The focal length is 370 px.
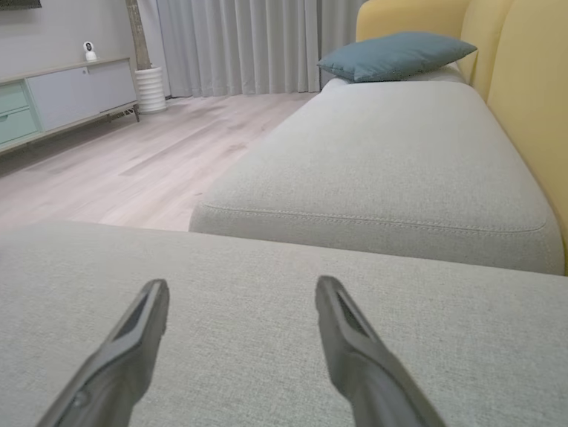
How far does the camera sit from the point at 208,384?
0.23 m

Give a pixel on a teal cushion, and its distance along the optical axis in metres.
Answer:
[393,53], 1.549 metres

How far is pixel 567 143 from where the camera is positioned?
1.984 feet

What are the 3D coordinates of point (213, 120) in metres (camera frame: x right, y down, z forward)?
(-0.559, -0.726, 2.928)

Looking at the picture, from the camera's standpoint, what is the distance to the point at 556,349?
252 millimetres

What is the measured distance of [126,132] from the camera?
9.105ft

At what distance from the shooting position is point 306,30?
352.7cm

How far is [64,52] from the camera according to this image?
2754 mm

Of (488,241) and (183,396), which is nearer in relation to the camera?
(183,396)

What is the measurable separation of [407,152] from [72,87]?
97.71 inches

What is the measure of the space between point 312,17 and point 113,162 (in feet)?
7.65

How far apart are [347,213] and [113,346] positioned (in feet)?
1.63

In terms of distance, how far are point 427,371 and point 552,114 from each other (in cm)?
64.2

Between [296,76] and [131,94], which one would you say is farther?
[296,76]

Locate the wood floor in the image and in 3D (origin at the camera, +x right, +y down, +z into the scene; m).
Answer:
[117,170], at (-0.902, -0.236, 1.928)

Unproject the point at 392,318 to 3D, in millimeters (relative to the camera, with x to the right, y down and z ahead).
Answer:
(82, 80, 281)

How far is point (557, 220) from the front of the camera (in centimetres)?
57.6

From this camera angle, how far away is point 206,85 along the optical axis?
4.00m

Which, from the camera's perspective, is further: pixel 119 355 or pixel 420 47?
pixel 420 47
